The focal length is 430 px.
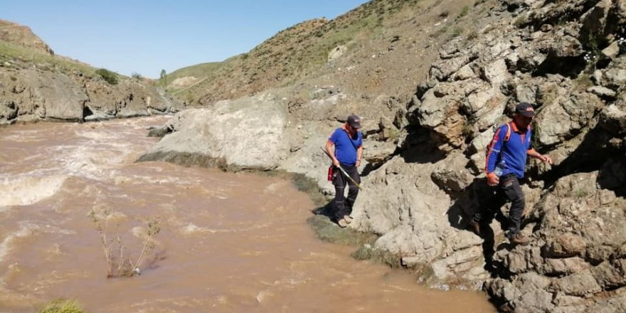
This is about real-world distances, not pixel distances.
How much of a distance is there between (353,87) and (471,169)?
9.93m

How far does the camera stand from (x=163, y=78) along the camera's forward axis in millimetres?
75500

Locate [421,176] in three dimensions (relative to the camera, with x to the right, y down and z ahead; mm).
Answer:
(1844, 332, 7281)

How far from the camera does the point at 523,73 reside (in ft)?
23.3

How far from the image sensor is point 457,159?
6.88 meters

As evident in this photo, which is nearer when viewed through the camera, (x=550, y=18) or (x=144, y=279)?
(x=144, y=279)

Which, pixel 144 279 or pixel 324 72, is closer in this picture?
pixel 144 279

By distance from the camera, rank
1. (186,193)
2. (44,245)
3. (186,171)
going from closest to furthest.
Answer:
(44,245), (186,193), (186,171)

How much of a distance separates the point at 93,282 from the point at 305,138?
8.50m

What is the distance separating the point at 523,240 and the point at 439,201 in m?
1.76

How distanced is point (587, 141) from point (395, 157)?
11.5 feet

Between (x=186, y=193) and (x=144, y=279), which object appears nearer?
(x=144, y=279)

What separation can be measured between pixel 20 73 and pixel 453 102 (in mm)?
24488

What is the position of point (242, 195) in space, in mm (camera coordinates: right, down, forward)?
(-1634, 895, 9891)

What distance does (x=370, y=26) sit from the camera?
36562 millimetres

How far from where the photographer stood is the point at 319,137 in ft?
41.9

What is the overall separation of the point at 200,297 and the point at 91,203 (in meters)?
4.65

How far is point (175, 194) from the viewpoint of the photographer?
9555 mm

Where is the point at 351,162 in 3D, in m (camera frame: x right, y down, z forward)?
(0.66, 0.10, 7.42)

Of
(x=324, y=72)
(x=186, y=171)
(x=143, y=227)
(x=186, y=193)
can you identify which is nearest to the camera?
(x=143, y=227)

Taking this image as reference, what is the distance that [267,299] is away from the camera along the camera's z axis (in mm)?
4930

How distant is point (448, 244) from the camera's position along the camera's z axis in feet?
19.4

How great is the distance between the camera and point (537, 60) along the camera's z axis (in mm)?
6973
